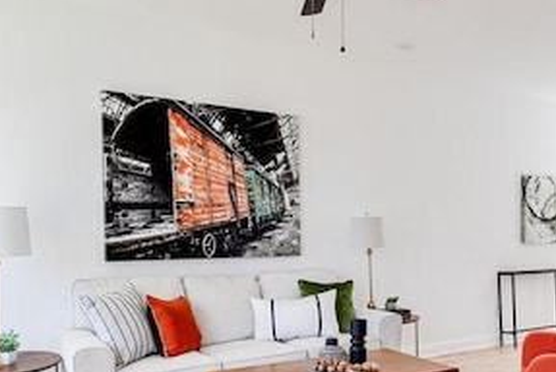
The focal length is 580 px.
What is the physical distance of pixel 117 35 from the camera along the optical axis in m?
4.19

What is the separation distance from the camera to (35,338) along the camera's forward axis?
3765mm

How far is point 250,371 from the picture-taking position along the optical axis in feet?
10.1

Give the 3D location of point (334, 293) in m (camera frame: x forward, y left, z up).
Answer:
(4.23, -0.42, -0.81)

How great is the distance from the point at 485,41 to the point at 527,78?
1.28m

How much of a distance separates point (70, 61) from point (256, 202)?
63.4 inches

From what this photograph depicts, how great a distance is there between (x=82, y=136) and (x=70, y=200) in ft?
1.41

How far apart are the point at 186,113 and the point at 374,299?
2.29 metres

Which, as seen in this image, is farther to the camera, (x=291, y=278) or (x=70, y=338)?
(x=291, y=278)

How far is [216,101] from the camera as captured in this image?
4503mm

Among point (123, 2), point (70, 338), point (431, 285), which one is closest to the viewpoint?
point (70, 338)

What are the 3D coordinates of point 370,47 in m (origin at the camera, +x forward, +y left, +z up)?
(4.85, -0.78, 1.11)

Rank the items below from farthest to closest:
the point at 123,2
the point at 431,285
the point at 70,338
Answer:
the point at 431,285, the point at 123,2, the point at 70,338

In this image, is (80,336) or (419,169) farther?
(419,169)

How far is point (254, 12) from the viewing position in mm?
4155

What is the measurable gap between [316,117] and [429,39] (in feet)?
3.55

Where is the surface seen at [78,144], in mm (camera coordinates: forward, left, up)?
(3990, 1296, 253)

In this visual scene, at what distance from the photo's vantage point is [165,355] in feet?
11.5

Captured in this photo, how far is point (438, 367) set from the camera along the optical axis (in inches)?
118

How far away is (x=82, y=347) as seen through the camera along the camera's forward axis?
10.1ft

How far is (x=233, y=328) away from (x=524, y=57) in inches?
130

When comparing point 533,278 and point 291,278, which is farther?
point 533,278

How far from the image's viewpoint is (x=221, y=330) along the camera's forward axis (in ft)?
12.9
